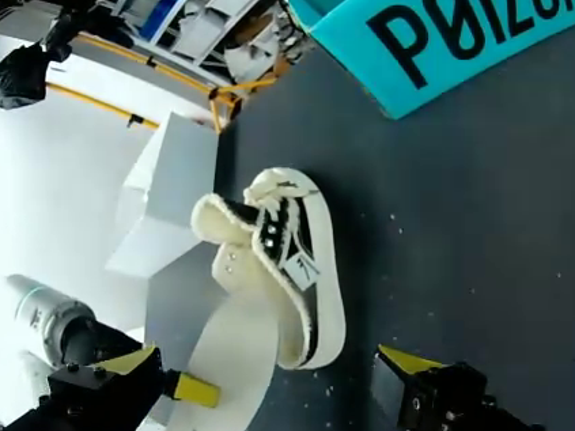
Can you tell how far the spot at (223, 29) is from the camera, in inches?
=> around 71.7 in
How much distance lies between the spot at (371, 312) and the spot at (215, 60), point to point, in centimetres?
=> around 273.0 cm
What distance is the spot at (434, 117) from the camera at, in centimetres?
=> around 27.7 cm
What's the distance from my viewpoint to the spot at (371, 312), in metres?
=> around 0.262 m
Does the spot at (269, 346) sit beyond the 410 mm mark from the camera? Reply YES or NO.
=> NO
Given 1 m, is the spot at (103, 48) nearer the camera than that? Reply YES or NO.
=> NO
